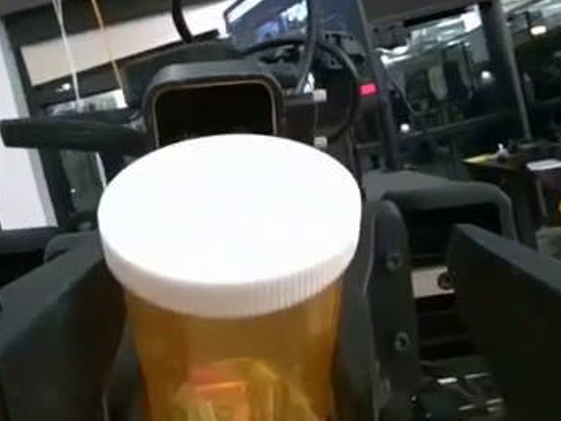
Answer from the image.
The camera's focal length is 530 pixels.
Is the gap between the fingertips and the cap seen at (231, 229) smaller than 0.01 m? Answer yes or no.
no
